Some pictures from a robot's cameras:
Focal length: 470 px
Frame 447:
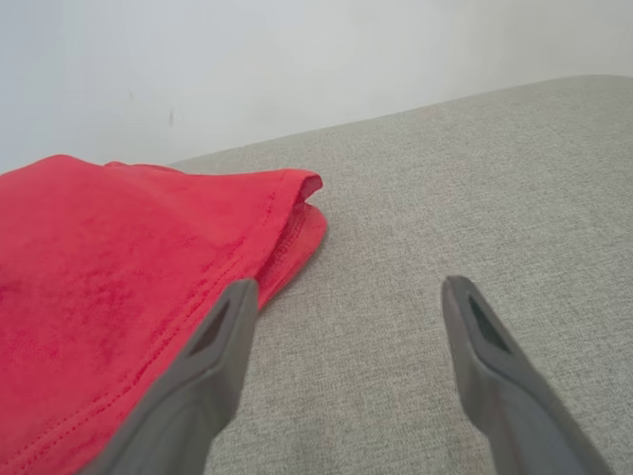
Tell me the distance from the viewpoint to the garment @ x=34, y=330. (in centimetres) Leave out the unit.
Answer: 19.3
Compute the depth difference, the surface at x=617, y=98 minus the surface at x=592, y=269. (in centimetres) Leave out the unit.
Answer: 16.6
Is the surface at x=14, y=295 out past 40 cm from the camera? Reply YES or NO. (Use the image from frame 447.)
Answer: NO
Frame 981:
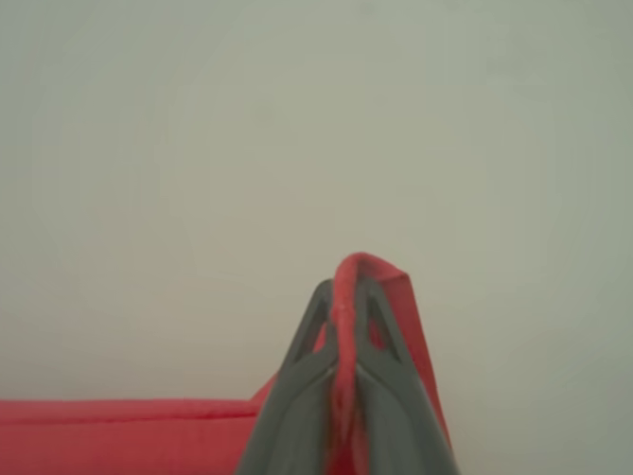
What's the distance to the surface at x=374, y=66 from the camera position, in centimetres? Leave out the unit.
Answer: 24.7
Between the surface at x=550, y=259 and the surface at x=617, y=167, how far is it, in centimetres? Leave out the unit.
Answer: 5.7
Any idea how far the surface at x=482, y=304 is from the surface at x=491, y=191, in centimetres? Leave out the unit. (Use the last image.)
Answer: 6.1
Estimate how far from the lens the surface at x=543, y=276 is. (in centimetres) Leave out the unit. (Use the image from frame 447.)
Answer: 19.7
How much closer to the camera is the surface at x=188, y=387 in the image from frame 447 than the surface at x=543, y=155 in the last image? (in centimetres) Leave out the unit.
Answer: 15.1
